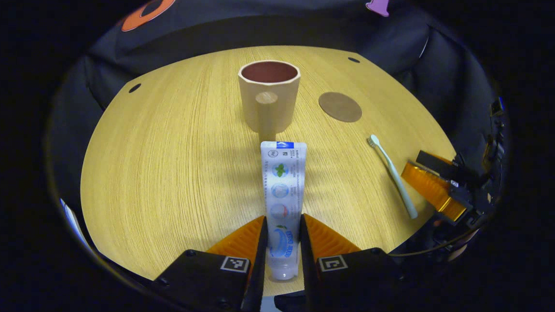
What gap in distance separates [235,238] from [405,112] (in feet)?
1.539

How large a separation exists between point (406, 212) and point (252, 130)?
11.45 inches

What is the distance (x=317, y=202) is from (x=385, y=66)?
83.5cm

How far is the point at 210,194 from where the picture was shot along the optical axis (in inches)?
6.85

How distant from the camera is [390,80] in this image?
382mm

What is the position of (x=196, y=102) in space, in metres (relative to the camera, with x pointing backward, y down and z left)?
(-0.250, -0.115, 0.157)

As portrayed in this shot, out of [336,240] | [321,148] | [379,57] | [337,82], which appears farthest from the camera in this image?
[379,57]

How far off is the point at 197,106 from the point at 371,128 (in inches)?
12.85

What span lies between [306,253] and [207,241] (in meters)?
0.126

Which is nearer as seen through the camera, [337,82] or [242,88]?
[242,88]

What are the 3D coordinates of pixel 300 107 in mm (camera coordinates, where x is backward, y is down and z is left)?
(-254, -95, -40)

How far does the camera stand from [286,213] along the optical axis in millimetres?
119

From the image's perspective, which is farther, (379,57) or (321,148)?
(379,57)

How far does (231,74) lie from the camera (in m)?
0.302

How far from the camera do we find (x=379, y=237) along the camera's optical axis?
0.150m

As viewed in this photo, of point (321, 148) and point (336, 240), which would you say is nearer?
point (336, 240)

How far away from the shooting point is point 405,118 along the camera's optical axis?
0.915 ft

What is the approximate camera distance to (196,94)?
0.263m

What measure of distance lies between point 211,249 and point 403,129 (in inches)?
15.82

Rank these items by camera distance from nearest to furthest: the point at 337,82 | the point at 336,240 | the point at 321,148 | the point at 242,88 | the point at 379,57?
the point at 336,240 → the point at 242,88 → the point at 321,148 → the point at 337,82 → the point at 379,57

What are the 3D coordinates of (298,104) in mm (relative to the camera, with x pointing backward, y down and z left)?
(-258, -104, -36)

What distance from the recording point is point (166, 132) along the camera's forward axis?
21.3cm

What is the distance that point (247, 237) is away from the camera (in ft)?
0.332
